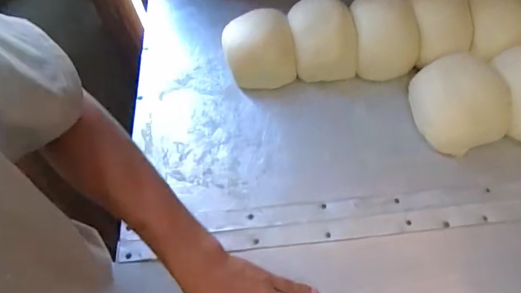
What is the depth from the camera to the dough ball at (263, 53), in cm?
60.3
